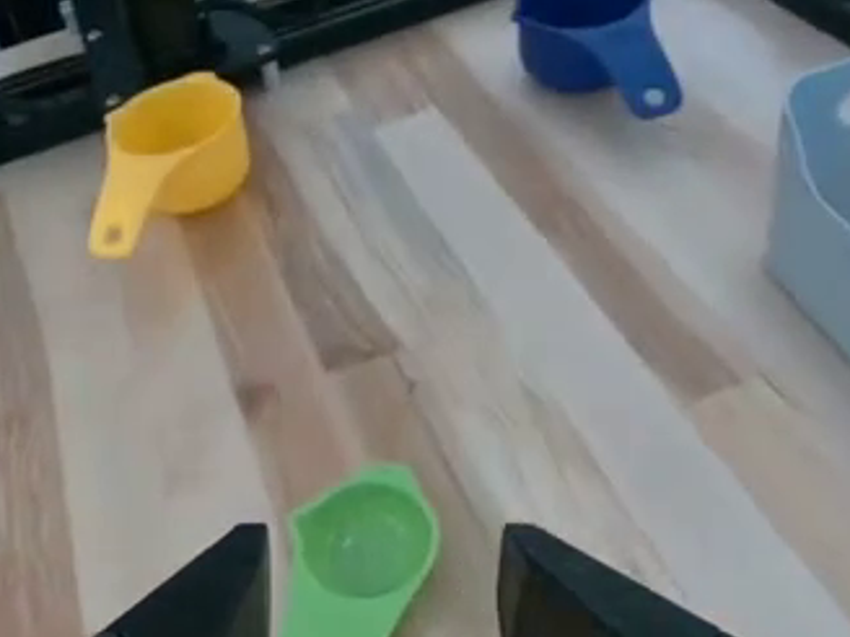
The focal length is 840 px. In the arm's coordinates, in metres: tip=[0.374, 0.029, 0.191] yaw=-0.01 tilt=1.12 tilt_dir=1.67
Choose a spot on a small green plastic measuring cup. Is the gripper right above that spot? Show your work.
Small green plastic measuring cup: at (364, 532)
Where the gripper would land: below the picture
Error right in the picture ≈ -0.030 m
Error up in the picture ≈ 0.130 m
Picture right, in the arm's axes = (cos(yaw), sin(yaw)) = (cos(-0.01), sin(-0.01)) = (1.000, -0.010)
Picture up, in the arm's axes = (-sin(yaw), cos(yaw)) = (0.010, 1.000)
Move = error right · picture right + error up · picture up = -0.030 · (1.000, -0.010) + 0.130 · (0.010, 1.000) = (-0.029, 0.130) m
New position = tip + move = (0.374, 0.029) + (-0.029, 0.130) = (0.345, 0.159) m
Distance to move = √((-0.029)² + 0.130²) = 0.133 m
Lined up (within 0.02 m)? 0.133 ≥ 0.02, so no
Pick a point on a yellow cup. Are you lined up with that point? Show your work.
Yellow cup: at (180, 159)
Where the gripper would land: below the picture
Error right in the picture ≈ -0.114 m
Error up in the picture ≈ 0.356 m
Picture right, in the arm's axes = (cos(yaw), sin(yaw)) = (cos(-0.01), sin(-0.01)) = (1.000, -0.010)
Picture up, in the arm's axes = (-sin(yaw), cos(yaw)) = (0.010, 1.000)
Move = error right · picture right + error up · picture up = -0.114 · (1.000, -0.010) + 0.356 · (0.010, 1.000) = (-0.110, 0.357) m
New position = tip + move = (0.374, 0.029) + (-0.110, 0.357) = (0.264, 0.386) m
Distance to move = √((-0.110)² + 0.357²) = 0.374 m
Lined up (within 0.02 m)? 0.374 ≥ 0.02, so no
